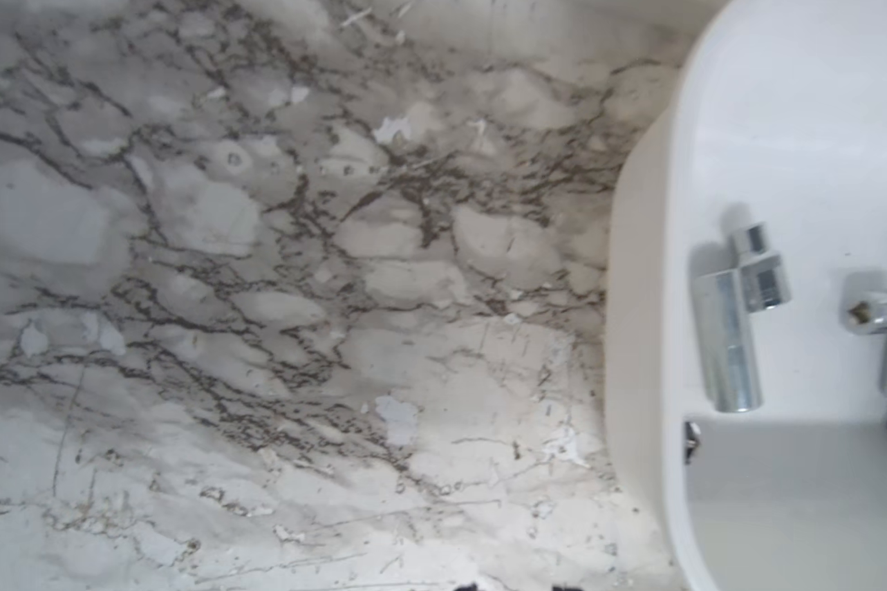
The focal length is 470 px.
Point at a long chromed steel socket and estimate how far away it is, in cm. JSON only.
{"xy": [715, 292], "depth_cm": 17.2}
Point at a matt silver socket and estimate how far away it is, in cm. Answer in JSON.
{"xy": [881, 312], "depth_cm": 18.0}
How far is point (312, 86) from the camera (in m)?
0.149
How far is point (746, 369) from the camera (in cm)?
17.2
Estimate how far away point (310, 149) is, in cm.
14.9
